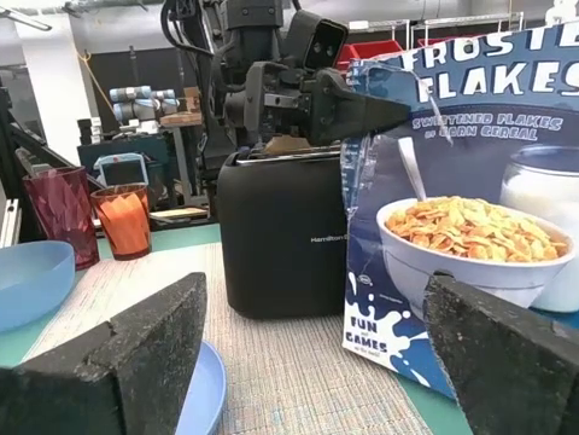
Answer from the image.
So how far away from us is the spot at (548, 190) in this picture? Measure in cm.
The spot at (548, 190) sits about 25.5 cm away.
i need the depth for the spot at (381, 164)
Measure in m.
It's roughly 0.319 m from the lens.
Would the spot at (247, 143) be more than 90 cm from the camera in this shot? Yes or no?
No.
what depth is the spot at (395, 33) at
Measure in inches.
The camera is 174.8 in from the spot at (395, 33).
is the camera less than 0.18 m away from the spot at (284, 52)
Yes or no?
No.
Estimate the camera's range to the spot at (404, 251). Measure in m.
The camera is 0.301 m from the spot at (404, 251).
